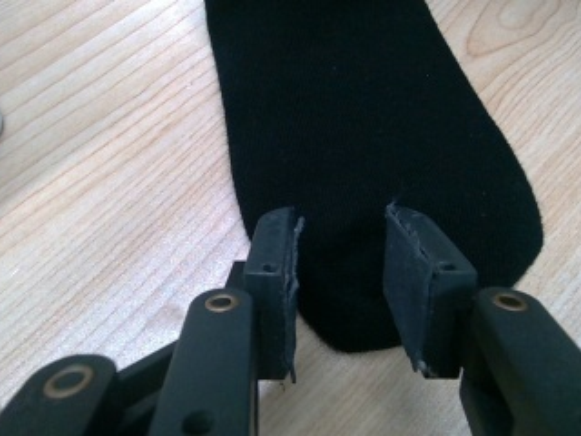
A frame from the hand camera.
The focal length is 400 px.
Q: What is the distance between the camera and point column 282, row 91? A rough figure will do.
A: 14 centimetres
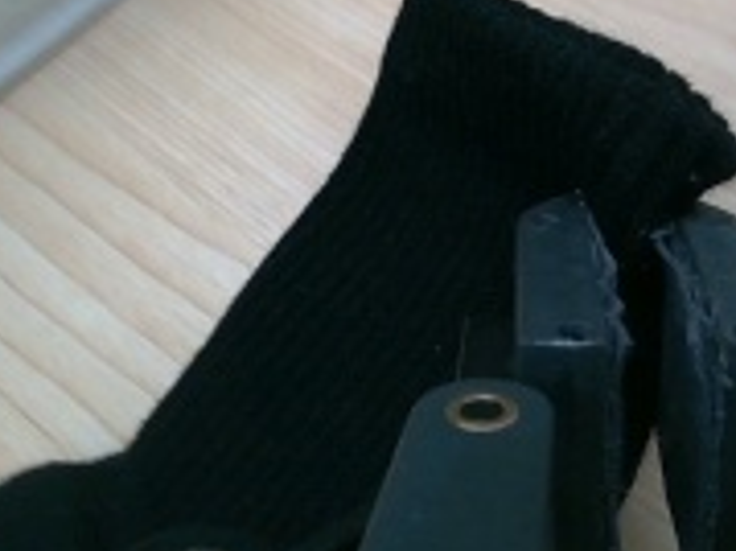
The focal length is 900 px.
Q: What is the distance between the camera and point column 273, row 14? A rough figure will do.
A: 24 centimetres
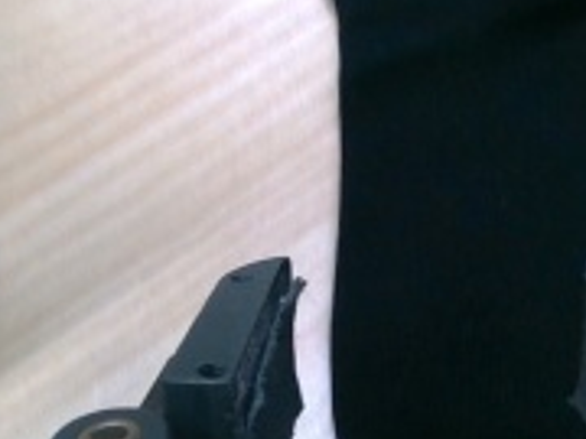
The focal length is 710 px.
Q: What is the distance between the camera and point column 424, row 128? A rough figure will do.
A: 18 centimetres
